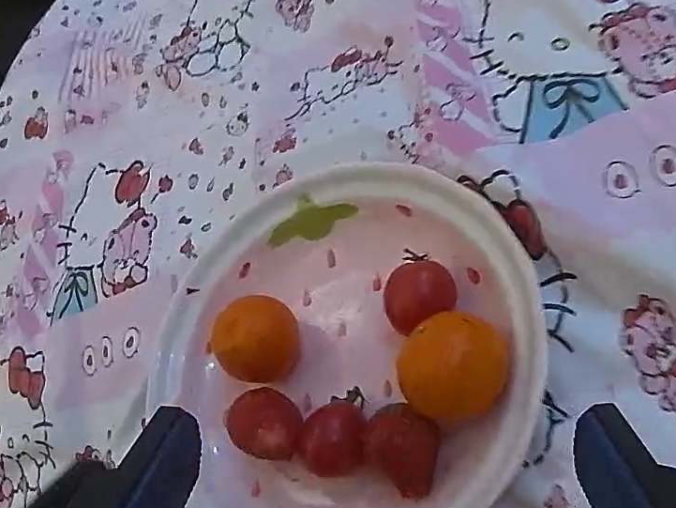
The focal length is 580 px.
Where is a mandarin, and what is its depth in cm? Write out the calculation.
Location: (256, 332)
Endpoints: (210, 338), (299, 338)
Span in the image = 299 - 210 = 89 px
Real span: about 4.3 cm
Distance from the camera = focal length * real span / span in the image = 580 * 4.3 / 89 = 28.0 cm
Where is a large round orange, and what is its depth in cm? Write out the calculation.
Location: (454, 358)
Endpoints: (427, 416), (479, 318)
Span in the image = sqrt((479 - 427)^2 + (416 - 318)^2) = 111 px
Real span: about 4.2 cm
Distance from the camera = focal length * real span / span in the image = 580 * 4.2 / 111 = 21.9 cm
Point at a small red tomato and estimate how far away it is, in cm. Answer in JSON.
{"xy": [266, 422], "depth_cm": 23.8}
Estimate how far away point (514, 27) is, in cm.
28.7
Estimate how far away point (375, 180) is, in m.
0.281
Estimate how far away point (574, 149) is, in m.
0.240
